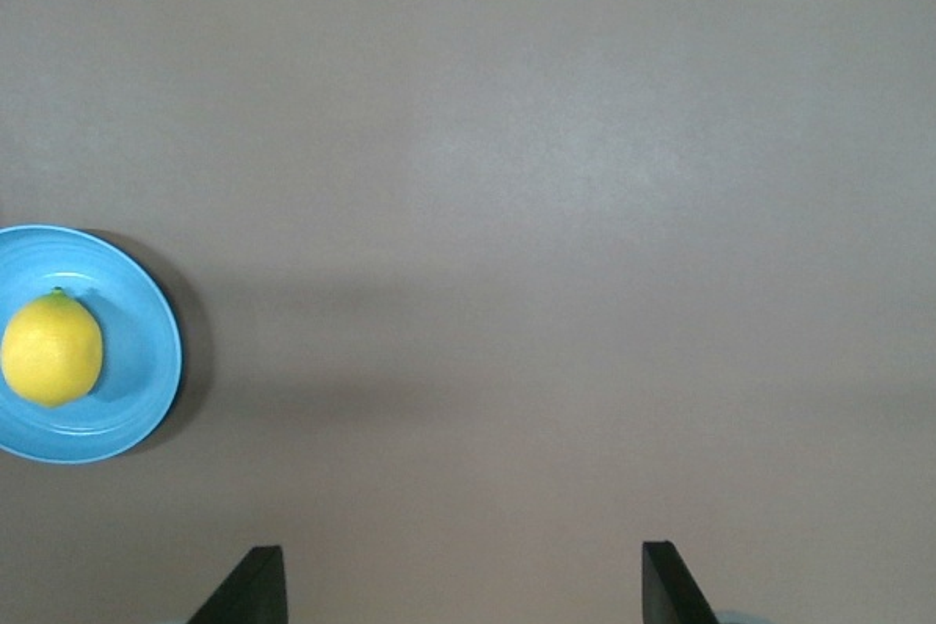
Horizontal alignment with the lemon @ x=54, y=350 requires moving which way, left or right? left
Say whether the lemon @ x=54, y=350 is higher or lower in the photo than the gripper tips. higher
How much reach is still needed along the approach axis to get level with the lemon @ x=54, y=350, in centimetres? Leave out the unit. 29.5
